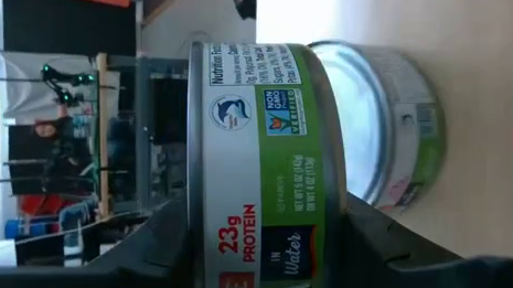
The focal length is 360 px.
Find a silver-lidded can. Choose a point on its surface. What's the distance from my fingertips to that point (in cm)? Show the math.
Where the fingertips would meet: pixel (259, 197), depth ≈ 11.0 cm
Silver-lidded can: pixel (266, 180), depth ≈ 7.5 cm
Ahead = object depth − fingertip depth = 7.5 − 11.0 = -3.5 cm
Right of the fingertips ≈ -0.2 cm
Down from the fingertips ≈ -0.9 cm
Total distance = √(ahead² + right² + down²) = √((-3.5)² + (-0.2)² + (-0.9)²) = 3.6 cm
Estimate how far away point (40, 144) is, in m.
3.414
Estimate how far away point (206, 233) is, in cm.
7.7
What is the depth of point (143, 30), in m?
4.847
